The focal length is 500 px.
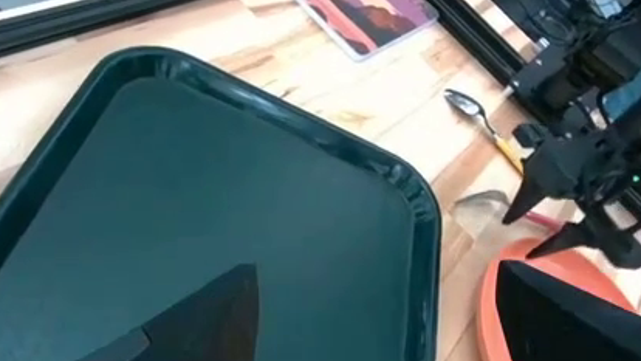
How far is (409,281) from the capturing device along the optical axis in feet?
1.577

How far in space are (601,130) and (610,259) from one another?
0.405ft

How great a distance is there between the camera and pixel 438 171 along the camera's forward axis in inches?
23.19

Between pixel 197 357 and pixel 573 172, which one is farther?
pixel 573 172

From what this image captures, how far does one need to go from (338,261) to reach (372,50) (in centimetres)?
31.2

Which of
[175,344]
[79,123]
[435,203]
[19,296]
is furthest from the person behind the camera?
[435,203]

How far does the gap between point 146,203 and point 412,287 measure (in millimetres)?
253

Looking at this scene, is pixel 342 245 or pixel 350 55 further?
pixel 350 55

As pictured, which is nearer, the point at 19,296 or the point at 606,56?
the point at 19,296

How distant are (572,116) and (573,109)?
0.014 metres

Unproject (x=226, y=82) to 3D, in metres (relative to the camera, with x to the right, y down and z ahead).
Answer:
(-0.090, -0.094, 0.492)

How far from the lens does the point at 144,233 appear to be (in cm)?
39.0

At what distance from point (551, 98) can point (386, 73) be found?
0.268 m

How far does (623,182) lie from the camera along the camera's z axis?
0.457 metres

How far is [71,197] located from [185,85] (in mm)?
159

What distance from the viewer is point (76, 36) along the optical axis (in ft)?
1.518

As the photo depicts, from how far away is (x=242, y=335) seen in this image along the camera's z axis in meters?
0.090

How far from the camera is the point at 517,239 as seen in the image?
1.919 ft

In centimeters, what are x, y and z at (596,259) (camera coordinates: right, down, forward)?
(35.7, 10.2, 63.4)

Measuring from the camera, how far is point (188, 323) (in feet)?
0.248

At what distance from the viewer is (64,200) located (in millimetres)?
375

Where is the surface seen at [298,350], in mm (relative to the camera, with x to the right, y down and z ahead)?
(-18, 135, 395)

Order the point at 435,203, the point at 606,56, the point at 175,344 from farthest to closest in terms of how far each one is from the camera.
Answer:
the point at 606,56
the point at 435,203
the point at 175,344
